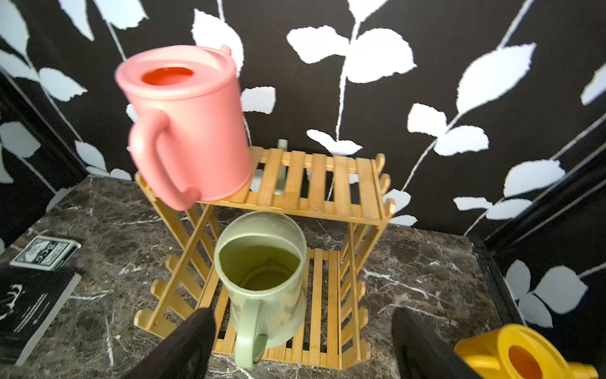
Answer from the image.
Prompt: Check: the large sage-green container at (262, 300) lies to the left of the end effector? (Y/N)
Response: Y.

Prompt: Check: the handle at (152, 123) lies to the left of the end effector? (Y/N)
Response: Y.

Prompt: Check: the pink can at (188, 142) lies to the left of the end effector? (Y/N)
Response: Y.

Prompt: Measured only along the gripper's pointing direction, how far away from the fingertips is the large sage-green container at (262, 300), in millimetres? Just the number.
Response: 103

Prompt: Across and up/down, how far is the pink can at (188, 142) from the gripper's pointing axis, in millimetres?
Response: left by 100, then up by 43

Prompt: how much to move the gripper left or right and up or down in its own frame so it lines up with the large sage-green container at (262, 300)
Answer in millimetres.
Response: left by 45, then down by 120

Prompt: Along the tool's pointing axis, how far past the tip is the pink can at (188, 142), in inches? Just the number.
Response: 4.8

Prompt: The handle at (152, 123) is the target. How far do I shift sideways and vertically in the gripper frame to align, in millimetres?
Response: left by 111, then up by 62

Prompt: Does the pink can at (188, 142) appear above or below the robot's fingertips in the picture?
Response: Above.

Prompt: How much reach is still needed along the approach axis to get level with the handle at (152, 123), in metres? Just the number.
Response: 0.099

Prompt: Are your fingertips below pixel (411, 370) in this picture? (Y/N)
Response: N.

